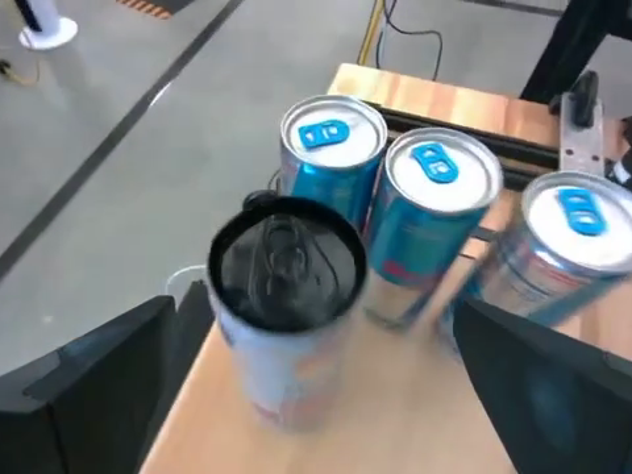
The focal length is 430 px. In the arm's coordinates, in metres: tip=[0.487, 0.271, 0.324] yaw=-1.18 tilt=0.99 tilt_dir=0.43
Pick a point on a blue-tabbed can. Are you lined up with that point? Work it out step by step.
Blue-tabbed can: pixel (579, 238)
Going straight down, the gripper lands at: (316, 341)
Offset right in the picture ≈ 0.107 m
Offset up in the picture ≈ 0.051 m
Picture right, in the arm's axes = (cos(yaw), sin(yaw)) = (cos(-1.18), sin(-1.18)) = (0.381, -0.925)
Picture up, in the arm's axes = (-sin(yaw), cos(yaw)) = (0.925, 0.381)
Move = offset right × picture right + offset up × picture up = 0.107 × (0.381, -0.925) + 0.051 × (0.925, 0.381) = (0.088, -0.080) m
Target = tip + move = (0.487, 0.271) + (0.088, -0.080) = (0.575, 0.191) m
Distance to move = √(0.088² + (-0.080)²) = 0.119 m
Lined up (within 0.02 m)? 0.119 ≥ 0.02, so no
